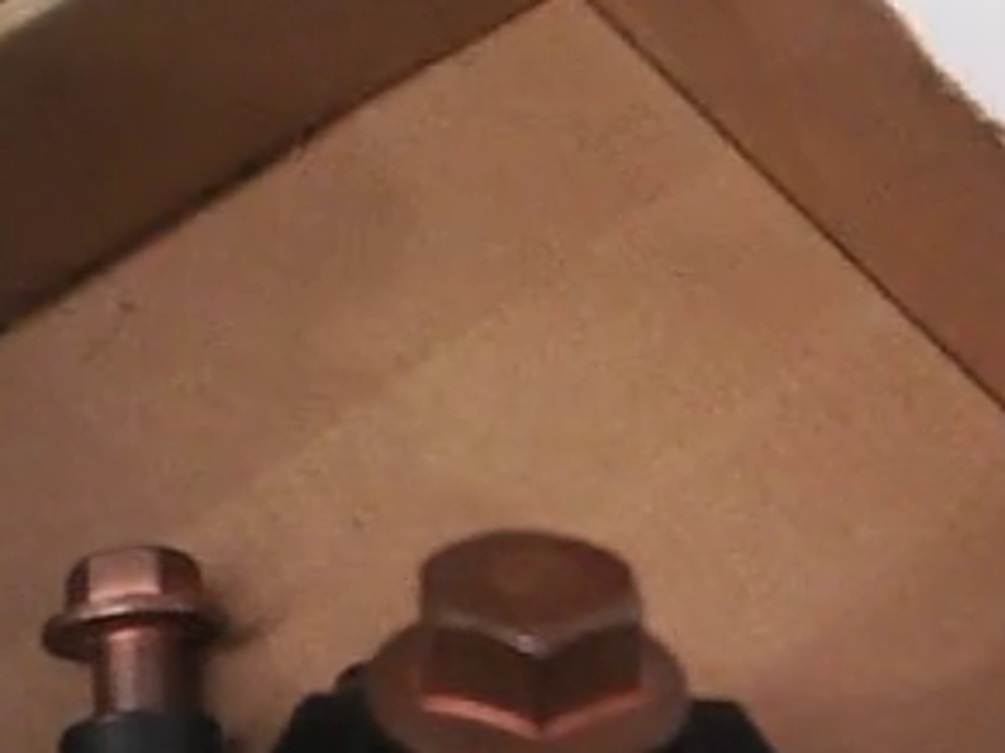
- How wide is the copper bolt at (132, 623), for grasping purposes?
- 0.7 inches
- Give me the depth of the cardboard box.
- 9.0 inches
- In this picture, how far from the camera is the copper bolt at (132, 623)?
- 7.3 inches
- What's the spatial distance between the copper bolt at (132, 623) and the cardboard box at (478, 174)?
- 3.0 inches
